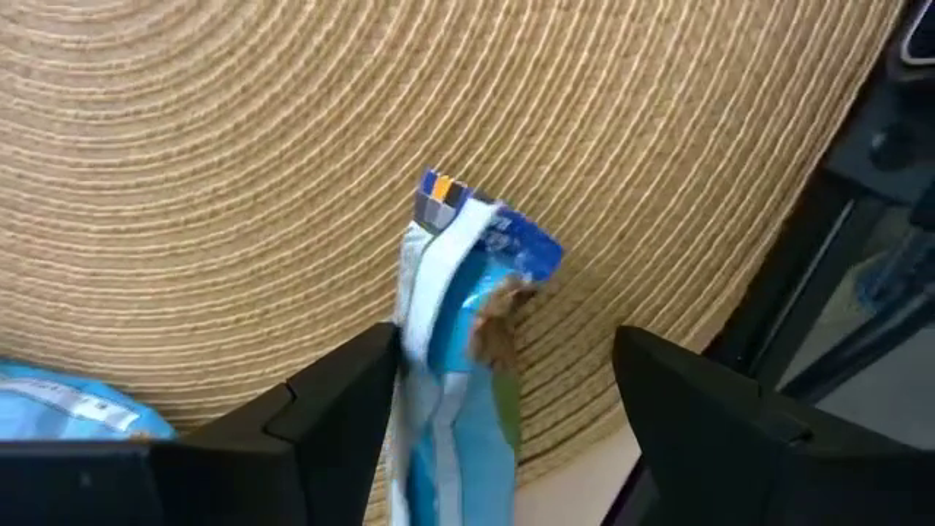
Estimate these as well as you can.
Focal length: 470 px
Input: You're trying to reach the blue-and-white granola bar at (465,313). Move left or right? Tell me briefly.
Output: For alignment with the blue-and-white granola bar at (465,313), the direction of travel is left.
Input: What depth does the camera see the blue-and-white granola bar at (465,313) at? Tell me briefly.
Output: In this image, the depth of the blue-and-white granola bar at (465,313) is roughly 4 inches.
